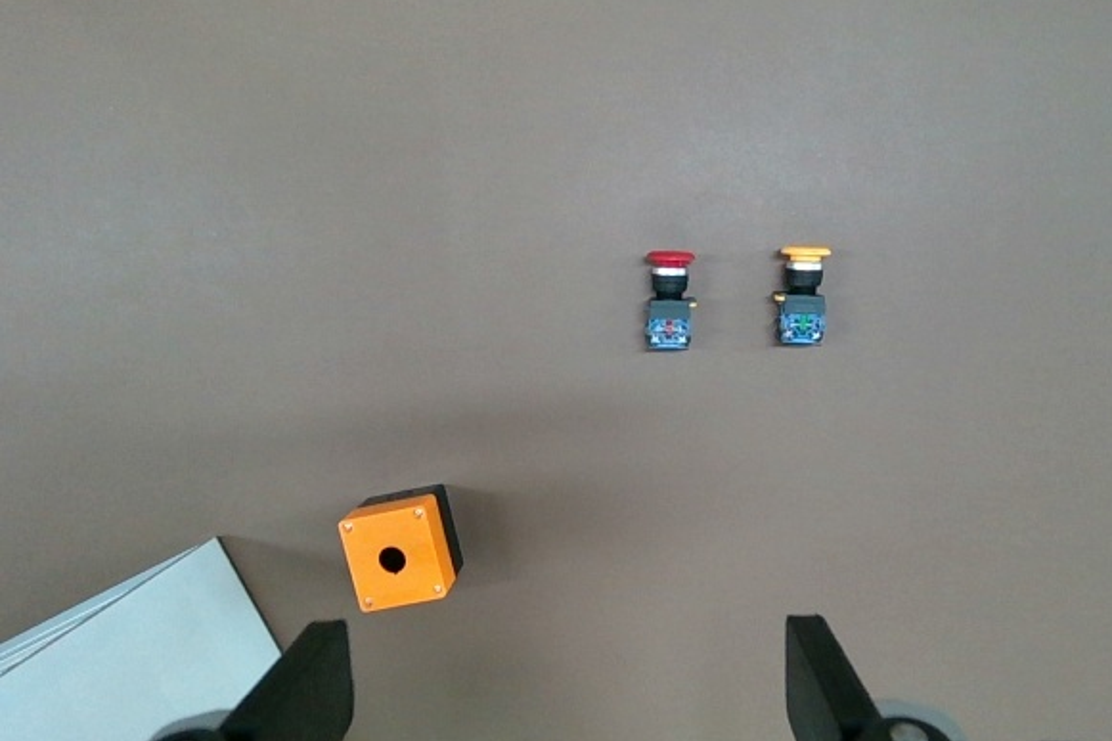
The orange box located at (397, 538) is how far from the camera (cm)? Looks like 58.3 centimeters.
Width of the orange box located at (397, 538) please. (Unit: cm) Maybe 8.7 centimeters.
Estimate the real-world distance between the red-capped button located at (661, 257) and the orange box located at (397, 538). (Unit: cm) 30.5 centimeters or so.
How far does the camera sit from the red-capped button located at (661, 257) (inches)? It's roughly 23.1 inches from the lens.
